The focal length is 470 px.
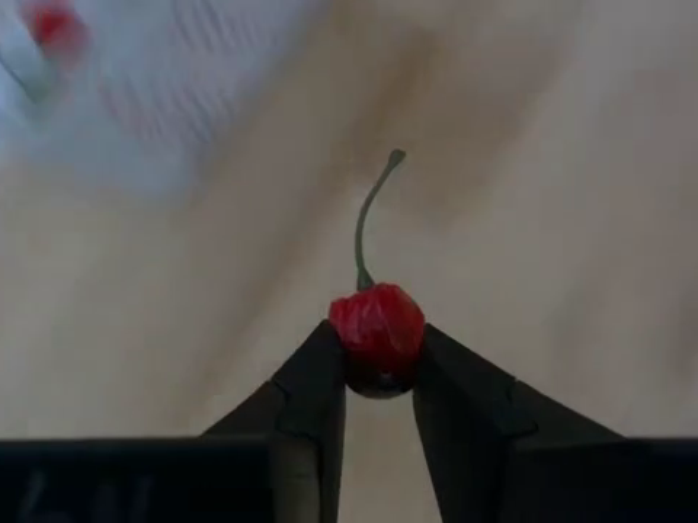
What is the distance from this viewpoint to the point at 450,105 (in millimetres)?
211

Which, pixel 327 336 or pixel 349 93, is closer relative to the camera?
pixel 327 336

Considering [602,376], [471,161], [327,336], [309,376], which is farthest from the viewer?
[471,161]

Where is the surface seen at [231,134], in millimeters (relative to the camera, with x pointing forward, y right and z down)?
(212, -53, -58)

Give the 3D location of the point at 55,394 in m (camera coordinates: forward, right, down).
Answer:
(0.194, -0.125, 0.057)

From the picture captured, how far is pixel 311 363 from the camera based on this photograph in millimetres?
81

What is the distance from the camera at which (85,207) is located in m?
0.21

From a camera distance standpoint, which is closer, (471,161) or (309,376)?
(309,376)

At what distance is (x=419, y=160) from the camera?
0.21m

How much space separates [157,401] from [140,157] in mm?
108

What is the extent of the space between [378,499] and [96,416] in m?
0.12

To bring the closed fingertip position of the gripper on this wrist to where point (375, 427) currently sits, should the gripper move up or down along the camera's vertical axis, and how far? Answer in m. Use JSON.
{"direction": "down", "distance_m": 0.045}

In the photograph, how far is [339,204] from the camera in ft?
0.67

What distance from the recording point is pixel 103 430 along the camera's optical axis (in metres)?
0.19

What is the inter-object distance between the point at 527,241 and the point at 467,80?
7.8cm

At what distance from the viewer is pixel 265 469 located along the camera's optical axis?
1.36 inches

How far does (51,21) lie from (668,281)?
307 mm

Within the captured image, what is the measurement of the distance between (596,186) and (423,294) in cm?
8.5

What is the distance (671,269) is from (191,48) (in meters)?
0.23

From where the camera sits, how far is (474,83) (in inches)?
8.36

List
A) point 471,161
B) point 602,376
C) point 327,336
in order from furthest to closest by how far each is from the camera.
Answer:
1. point 471,161
2. point 602,376
3. point 327,336

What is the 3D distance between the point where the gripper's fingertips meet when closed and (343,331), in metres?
0.02

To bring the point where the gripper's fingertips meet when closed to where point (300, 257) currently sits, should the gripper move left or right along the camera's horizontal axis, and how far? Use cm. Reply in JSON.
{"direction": "left", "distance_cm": 2.7}

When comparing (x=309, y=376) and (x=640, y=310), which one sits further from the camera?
(x=640, y=310)

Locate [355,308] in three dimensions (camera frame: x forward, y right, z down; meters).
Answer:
(0.097, 0.001, 0.010)

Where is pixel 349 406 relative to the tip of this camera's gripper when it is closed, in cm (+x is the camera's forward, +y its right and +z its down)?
(7.7, -0.6, 3.7)

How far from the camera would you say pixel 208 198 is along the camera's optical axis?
0.21 m
